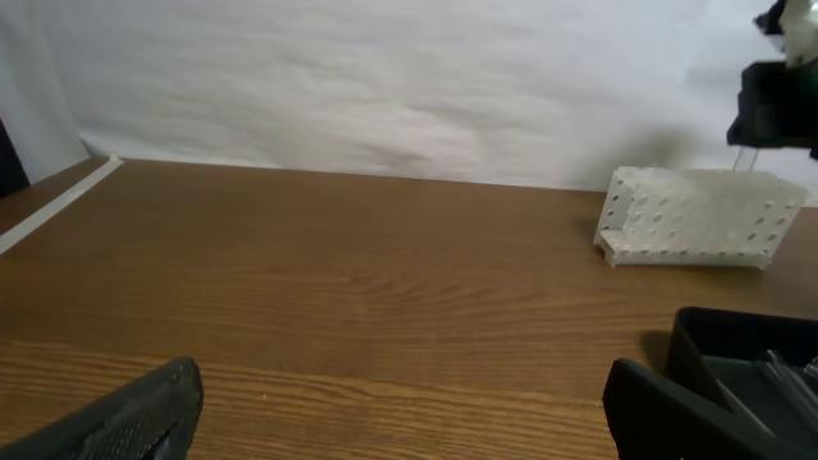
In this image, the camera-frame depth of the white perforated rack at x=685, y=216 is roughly 42.2 cm.
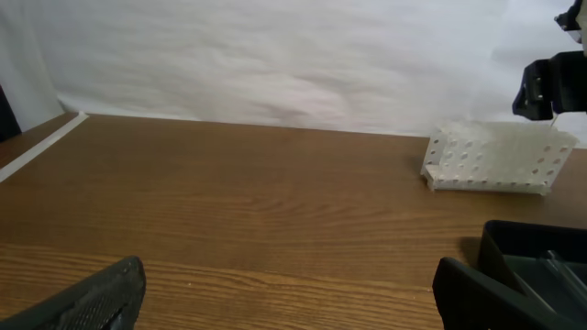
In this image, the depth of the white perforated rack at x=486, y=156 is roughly 42.4 cm.
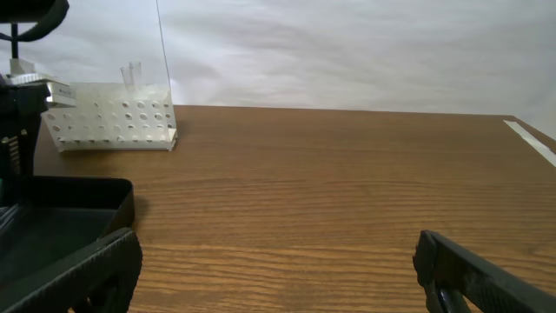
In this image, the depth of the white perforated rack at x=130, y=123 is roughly 43.7 cm.
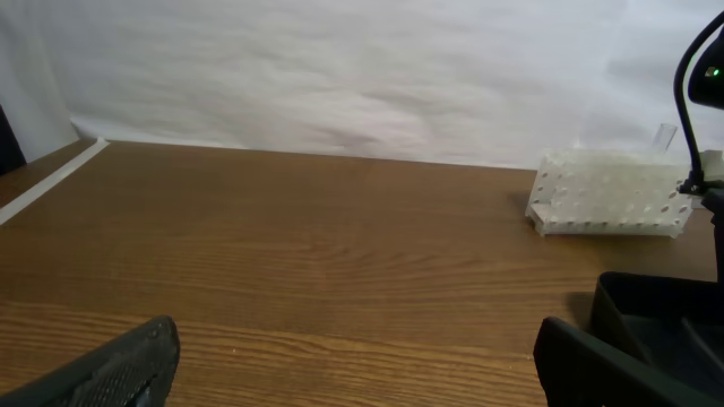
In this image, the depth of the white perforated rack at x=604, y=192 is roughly 42.3 cm.
